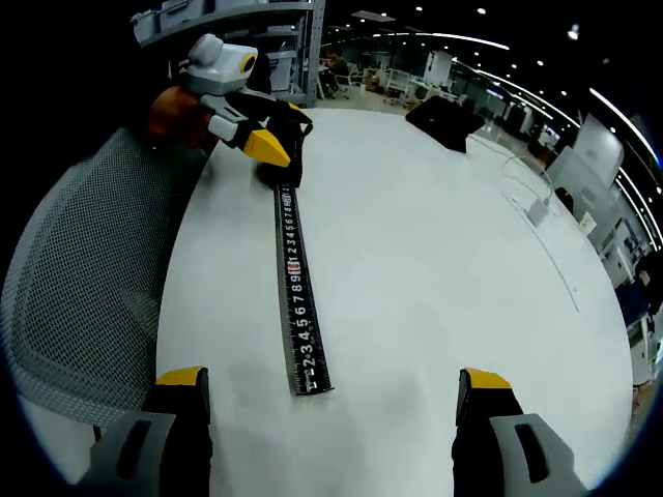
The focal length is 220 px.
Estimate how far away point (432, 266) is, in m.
0.211
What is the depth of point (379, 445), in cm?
11.4
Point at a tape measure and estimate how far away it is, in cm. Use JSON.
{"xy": [307, 361], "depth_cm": 13.6}
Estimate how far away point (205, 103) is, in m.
0.158
